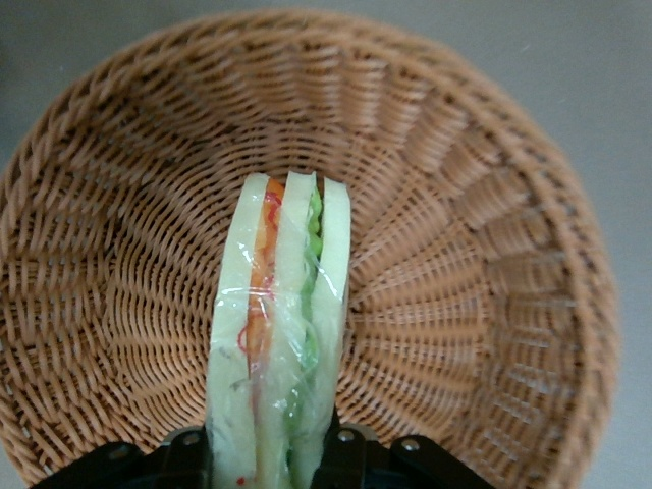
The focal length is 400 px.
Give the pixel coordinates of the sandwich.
x=280, y=337
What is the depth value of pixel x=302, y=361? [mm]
about 139 mm
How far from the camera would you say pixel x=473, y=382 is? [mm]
about 214 mm
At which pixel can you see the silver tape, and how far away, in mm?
no silver tape in this image
